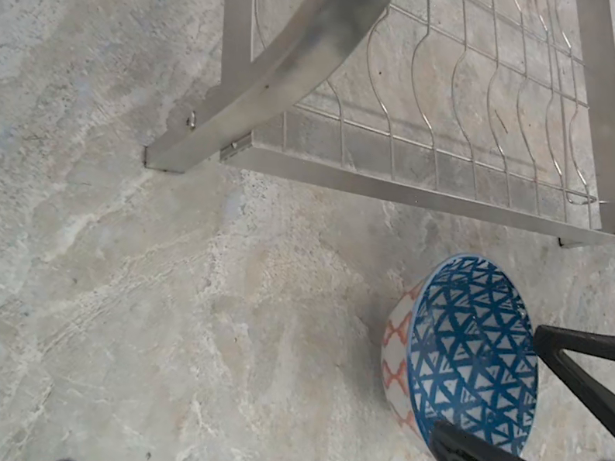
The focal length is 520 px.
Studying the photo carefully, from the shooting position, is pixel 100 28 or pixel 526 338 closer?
pixel 100 28

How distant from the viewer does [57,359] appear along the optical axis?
23.0cm

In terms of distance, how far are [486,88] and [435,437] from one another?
301 mm

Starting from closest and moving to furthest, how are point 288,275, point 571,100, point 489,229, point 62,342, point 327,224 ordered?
point 62,342
point 288,275
point 327,224
point 489,229
point 571,100

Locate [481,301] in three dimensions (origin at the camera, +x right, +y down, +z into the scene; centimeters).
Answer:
(11.5, 4.2, 33.7)

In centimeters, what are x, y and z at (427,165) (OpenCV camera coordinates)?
(9.0, -4.6, 38.0)

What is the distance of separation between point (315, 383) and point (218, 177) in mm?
121

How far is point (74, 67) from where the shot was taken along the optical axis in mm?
246

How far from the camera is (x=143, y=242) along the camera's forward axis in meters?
0.255

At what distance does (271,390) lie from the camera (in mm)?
285

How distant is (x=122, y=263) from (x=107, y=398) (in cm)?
5.5

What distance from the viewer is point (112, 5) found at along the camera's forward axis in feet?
0.849

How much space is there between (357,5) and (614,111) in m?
0.388

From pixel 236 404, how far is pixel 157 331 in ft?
0.178

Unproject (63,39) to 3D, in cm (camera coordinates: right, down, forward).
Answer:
(-11.2, -8.4, 24.4)

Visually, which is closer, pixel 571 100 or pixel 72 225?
pixel 72 225

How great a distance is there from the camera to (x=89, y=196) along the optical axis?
9.59 inches

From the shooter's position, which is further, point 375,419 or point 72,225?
point 375,419

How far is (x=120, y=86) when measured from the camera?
257 millimetres

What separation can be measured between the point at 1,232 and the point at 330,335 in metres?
0.174

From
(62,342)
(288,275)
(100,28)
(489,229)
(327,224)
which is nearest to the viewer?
(62,342)

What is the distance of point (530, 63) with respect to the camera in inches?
19.12

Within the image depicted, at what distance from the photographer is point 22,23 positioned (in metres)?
0.235
